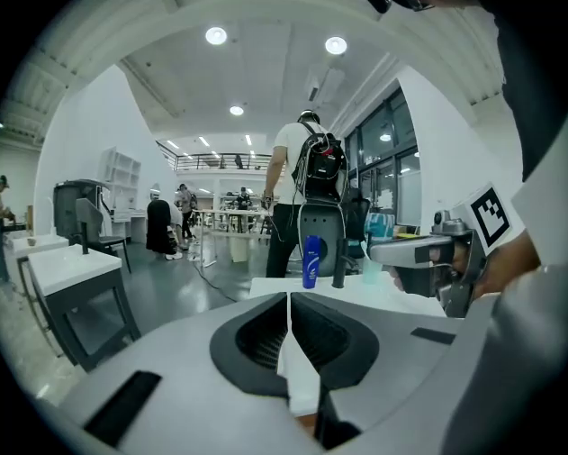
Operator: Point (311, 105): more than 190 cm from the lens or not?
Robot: Yes.
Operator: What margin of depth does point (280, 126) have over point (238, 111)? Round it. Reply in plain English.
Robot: I'd say 85 cm.
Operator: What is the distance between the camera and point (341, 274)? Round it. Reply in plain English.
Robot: Roughly 42 cm from the viewpoint.
